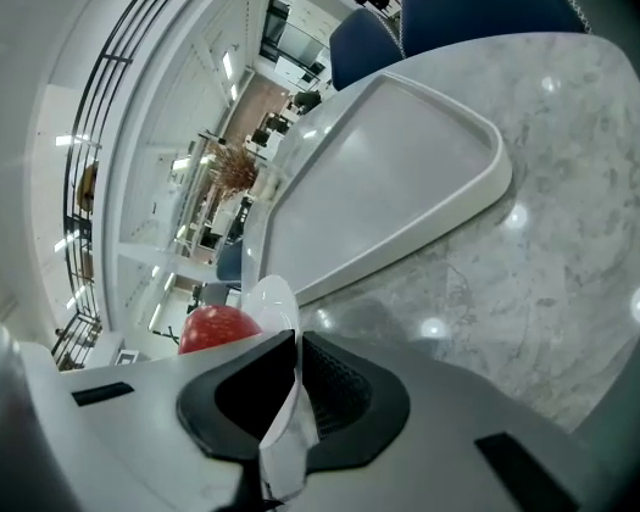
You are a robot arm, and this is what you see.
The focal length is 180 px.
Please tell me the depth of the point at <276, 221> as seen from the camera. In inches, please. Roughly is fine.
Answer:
Roughly 17 in
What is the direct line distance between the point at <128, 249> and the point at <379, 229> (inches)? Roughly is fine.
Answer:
Roughly 140 in
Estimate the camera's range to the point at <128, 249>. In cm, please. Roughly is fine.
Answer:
Roughly 201 cm
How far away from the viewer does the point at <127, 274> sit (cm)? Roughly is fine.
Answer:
Roughly 284 cm
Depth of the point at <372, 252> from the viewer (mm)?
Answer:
Roughly 141 mm
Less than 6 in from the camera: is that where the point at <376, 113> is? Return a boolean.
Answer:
False
